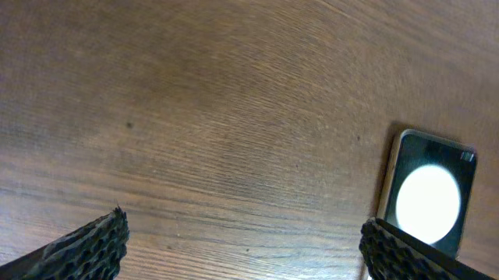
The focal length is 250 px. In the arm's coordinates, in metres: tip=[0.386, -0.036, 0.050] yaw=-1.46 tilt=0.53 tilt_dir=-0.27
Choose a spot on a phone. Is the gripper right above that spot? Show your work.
Phone: pixel (432, 164)
Where the gripper would land: (227, 199)
Offset right in the image ~ 0.145 m
Offset up in the image ~ 0.020 m
Image right, in the arm's axes = (cos(yaw), sin(yaw)) = (cos(-1.46), sin(-1.46)) = (0.111, -0.994)
Image up, in the arm's axes = (-sin(yaw), cos(yaw)) = (0.994, 0.111)
Move = offset right * image right + offset up * image up = 0.145 * (0.111, -0.994) + 0.020 * (0.994, 0.111) = (0.036, -0.142) m
Target = tip + move = (0.386, -0.036) + (0.036, -0.142) = (0.422, -0.178) m
Distance to move = sqrt(0.036**2 + (-0.142)**2) = 0.146 m
Lined up (within 0.02 m)? 0.146 >= 0.02, so no
